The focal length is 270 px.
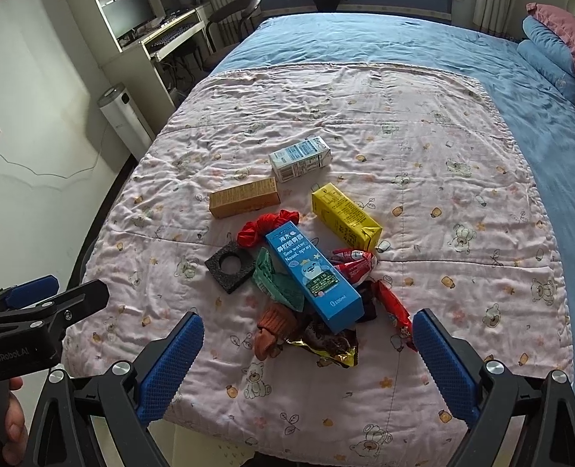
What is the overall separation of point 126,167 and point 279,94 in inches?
54.11

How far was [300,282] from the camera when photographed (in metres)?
0.317

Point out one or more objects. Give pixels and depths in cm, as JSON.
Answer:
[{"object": "tan box", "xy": [244, 203], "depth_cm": 46.1}, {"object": "blue nasal-spray box", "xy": [315, 280], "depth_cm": 31.3}, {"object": "orange sock", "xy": [274, 327], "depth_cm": 33.4}, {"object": "white milk carton", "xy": [301, 159], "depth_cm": 47.7}, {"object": "yellow carton", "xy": [345, 216], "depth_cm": 38.3}, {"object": "black foam square", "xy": [231, 266], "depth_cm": 42.7}]

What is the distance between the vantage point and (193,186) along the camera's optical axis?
0.540 meters

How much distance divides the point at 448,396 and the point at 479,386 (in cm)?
1.8

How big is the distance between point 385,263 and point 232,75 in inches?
32.17

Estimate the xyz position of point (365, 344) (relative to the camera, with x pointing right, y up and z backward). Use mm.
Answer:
(106, -153, -333)

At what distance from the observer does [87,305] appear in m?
0.116

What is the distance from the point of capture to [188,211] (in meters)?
0.510

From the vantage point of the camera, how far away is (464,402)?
6.3 cm

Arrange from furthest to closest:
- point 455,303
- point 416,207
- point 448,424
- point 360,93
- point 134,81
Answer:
point 134,81, point 360,93, point 416,207, point 455,303, point 448,424

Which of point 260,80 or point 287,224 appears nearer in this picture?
point 287,224

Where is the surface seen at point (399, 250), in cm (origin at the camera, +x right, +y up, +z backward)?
(17.7, -2.6, -39.2)

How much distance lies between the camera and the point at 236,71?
825 millimetres

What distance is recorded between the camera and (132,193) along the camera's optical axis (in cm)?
57.3

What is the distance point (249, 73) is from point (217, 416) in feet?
3.120

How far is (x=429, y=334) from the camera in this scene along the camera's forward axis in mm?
101
